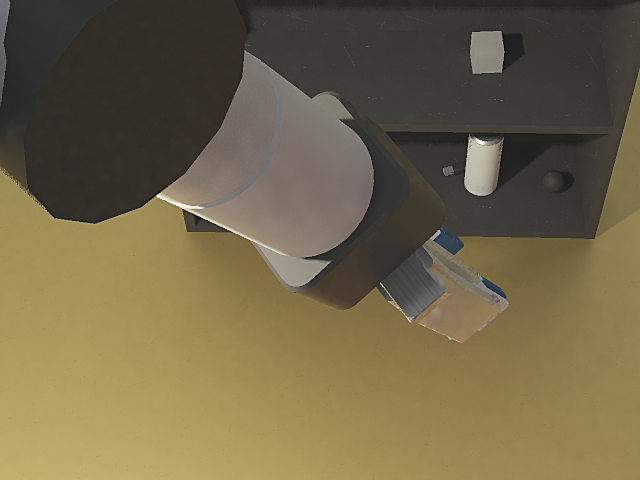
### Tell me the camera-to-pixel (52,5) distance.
237 millimeters.

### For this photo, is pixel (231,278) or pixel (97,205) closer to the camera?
Pixel (97,205), I think.

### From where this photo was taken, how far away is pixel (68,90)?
Estimated at 241 millimeters.

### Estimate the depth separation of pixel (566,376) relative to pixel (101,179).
By about 1457 millimeters.

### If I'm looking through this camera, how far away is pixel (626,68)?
The camera is 1557 millimeters from pixel (626,68).

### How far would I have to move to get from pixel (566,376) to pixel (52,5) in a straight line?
Looks like 1562 millimeters.

